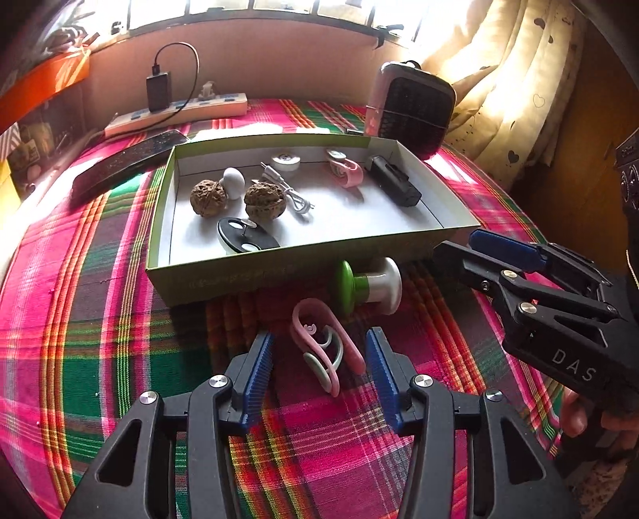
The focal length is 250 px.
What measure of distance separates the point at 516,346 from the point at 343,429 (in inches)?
3.46

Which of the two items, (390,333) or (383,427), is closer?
(383,427)

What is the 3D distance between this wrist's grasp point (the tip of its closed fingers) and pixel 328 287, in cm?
3.1

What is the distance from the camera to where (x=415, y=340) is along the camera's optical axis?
142 millimetres

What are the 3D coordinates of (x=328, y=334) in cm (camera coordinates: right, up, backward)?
(0.5, -3.1, -12.0)

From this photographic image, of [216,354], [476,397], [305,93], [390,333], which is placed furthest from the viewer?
[305,93]

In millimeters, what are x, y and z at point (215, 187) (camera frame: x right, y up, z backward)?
(-75, 60, -158)

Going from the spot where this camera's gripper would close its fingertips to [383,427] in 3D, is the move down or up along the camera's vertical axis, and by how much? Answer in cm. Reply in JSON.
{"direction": "down", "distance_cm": 4.7}

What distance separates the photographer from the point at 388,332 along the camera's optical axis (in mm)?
142

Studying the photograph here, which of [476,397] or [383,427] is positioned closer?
[476,397]

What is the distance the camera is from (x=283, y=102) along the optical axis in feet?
1.335

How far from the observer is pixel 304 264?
13.3 cm

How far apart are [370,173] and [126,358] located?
261 millimetres

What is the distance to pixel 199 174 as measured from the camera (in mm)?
203

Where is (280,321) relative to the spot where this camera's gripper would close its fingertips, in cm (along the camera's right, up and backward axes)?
(-2.2, 0.6, -0.4)

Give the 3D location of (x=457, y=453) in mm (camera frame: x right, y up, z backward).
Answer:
(81, -107, -97)

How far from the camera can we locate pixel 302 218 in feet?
0.611

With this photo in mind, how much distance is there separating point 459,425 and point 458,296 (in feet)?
0.421

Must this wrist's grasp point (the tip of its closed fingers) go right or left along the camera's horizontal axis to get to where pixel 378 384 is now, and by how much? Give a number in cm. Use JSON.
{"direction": "right", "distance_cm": 2.5}

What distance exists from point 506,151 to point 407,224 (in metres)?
0.809

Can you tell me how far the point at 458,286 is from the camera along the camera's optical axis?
0.176 m

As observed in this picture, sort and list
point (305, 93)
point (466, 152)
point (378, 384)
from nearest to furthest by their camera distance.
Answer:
1. point (378, 384)
2. point (305, 93)
3. point (466, 152)

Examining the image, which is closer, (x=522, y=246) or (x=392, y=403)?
(x=392, y=403)

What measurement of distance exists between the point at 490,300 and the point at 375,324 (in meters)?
0.117

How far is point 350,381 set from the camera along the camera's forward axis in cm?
12.0

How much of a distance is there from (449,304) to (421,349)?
48 mm

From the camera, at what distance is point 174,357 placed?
0.109 meters
